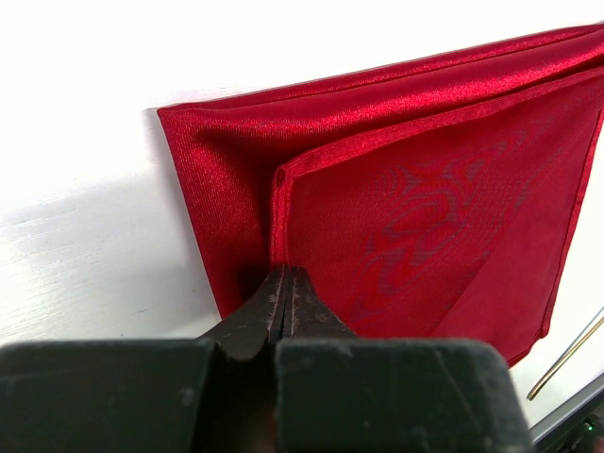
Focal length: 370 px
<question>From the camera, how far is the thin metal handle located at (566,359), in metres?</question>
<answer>0.358 m</answer>
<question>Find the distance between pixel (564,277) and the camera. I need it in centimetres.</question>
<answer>28.1 cm</answer>
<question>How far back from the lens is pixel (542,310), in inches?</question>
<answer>11.1 in</answer>
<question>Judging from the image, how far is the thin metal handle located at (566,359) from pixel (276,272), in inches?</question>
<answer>14.4 in</answer>
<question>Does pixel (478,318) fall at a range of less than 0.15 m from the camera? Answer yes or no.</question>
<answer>No</answer>
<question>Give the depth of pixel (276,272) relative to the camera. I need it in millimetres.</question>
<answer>134 mm</answer>
